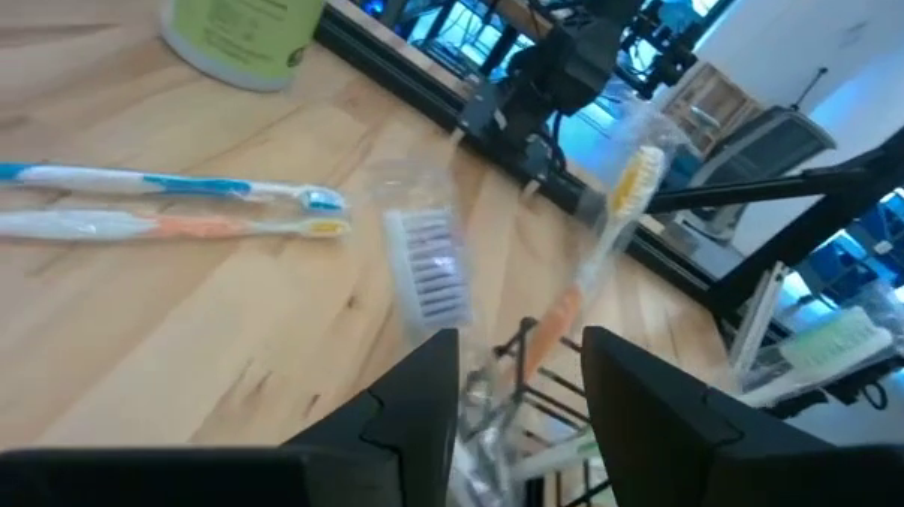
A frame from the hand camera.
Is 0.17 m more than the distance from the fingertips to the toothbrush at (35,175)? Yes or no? No.
